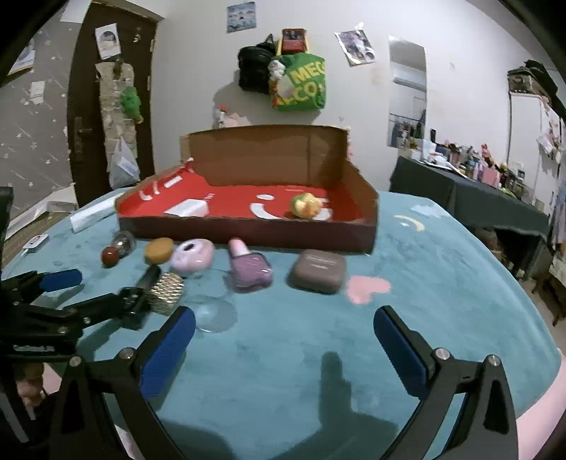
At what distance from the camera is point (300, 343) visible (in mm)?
144

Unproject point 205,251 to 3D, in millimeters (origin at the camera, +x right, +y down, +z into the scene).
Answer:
(-79, 6, 209)

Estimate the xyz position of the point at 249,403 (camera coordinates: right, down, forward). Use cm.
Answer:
(-2.0, 9.4, 10.2)

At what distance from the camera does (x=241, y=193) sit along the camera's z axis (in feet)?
1.41

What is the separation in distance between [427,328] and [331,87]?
4.740 feet

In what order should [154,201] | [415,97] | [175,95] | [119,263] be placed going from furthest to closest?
[175,95], [415,97], [154,201], [119,263]

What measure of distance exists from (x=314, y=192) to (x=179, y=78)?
151.9cm

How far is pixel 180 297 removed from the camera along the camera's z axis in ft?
0.55

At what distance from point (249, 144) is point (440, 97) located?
5.137 feet

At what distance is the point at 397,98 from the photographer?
1060 mm

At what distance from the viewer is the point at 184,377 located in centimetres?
11.3

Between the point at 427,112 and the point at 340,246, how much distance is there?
1.56m

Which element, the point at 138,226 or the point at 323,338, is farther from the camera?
the point at 138,226

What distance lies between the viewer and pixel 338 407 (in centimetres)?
10.0

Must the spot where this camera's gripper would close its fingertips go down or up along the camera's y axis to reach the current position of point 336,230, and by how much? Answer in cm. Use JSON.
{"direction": "up", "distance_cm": 5.3}

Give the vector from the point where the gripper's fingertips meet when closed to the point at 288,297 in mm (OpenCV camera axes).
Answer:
(3, 9, 57)

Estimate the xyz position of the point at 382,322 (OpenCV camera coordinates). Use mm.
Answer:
(50, 39, 96)

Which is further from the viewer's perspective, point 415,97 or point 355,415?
point 415,97

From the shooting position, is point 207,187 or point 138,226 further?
point 207,187

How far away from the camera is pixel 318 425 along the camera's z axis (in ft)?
0.30

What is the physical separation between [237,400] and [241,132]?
18.30 inches

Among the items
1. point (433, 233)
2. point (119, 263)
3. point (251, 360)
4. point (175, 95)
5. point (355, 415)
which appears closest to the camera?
point (355, 415)

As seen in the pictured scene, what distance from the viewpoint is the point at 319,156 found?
42.7 centimetres

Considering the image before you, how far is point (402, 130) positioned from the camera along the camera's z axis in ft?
3.85

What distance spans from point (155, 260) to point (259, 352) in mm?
163

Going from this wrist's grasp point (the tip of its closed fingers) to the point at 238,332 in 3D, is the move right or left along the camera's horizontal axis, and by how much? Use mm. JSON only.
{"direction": "left", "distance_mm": 35}

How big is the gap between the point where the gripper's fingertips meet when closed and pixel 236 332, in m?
0.05
